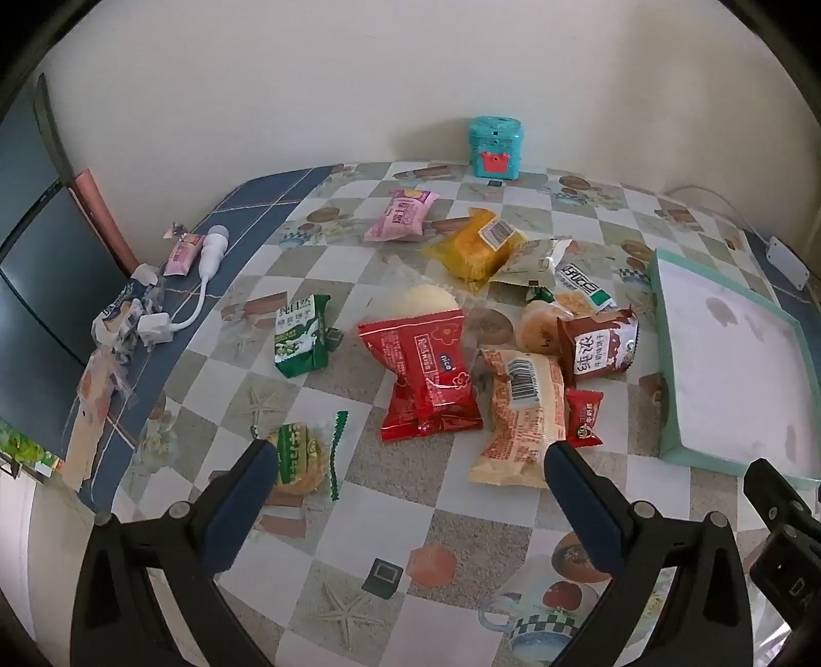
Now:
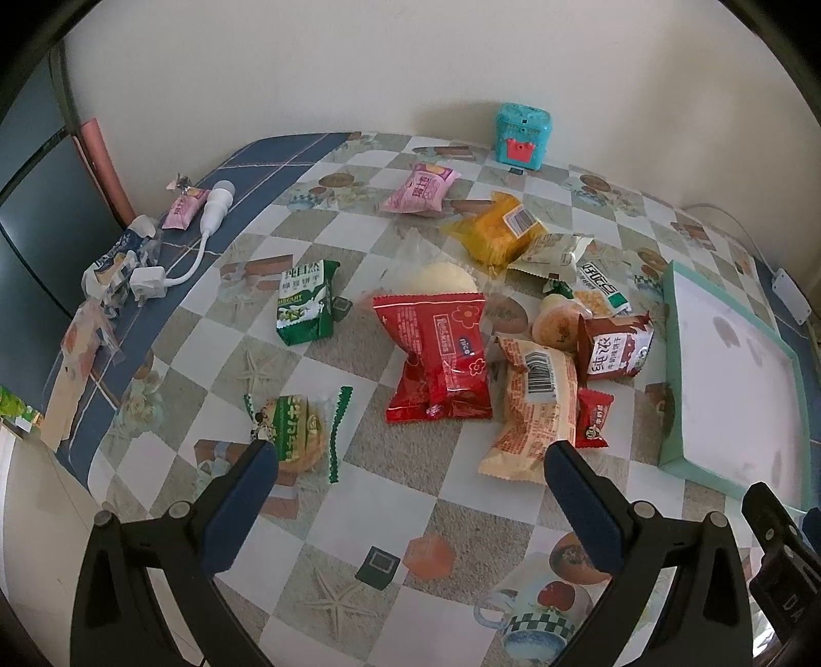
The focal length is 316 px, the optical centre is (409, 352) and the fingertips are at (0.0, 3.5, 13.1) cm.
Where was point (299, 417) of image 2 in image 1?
[300, 442]
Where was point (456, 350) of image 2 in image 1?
[438, 367]
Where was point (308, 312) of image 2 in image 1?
[302, 345]
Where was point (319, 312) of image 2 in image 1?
[313, 344]
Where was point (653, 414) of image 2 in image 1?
[649, 406]
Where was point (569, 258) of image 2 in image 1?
[546, 263]
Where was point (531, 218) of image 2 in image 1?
[508, 229]
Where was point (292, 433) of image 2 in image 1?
[294, 458]
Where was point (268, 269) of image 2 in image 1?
[265, 307]
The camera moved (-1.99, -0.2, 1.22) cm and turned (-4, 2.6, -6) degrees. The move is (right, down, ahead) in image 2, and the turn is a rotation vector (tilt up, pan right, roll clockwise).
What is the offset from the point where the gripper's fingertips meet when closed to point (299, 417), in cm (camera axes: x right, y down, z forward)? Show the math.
In image 1: (300, 442)
Lens distortion: too large to triangulate
Depth ≈ 19.0 cm
Right of the camera ≈ -7.0 cm
Down from the camera ≈ 4.1 cm
Offset = (right, down, depth) - fingertips = (-7.0, 4.1, 19.0) - (0.0, 3.5, 13.1) = (-7.0, 0.6, 5.9) cm
Would the fingertips close on that exact spot? no
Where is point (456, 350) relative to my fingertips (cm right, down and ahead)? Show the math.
In image 1: (438, 367)
Lens distortion: small
Without the rotation = (438, 367) rotated by (4, -2.6, 6) degrees = (423, 347)
Shift in x = 423 - 456 = -33 px
Pixels from centre = 423 - 409 = 14 px
Depth = (focal length × move right - pixels from centre × move ahead) / shift = (316 × (-1.99) - 14 × 1.22) / (-33) = (-628.84 - 17.08) / (-33) = -645.92 / (-33) = 19.6 cm
Right of the camera = (x - centre x) × depth / focal length = (456 - 409) × 19.6 / 316 = 2.9 cm
Down from the camera = (y - centre y) × depth / focal length = (350 - 352) × 19.6 / 316 = -0.1 cm
Offset = (right, down, depth) - fingertips = (2.9, -0.1, 19.6) - (0.0, 3.5, 13.1) = (2.9, -3.6, 6.5) cm
Would the fingertips close on that exact spot? no
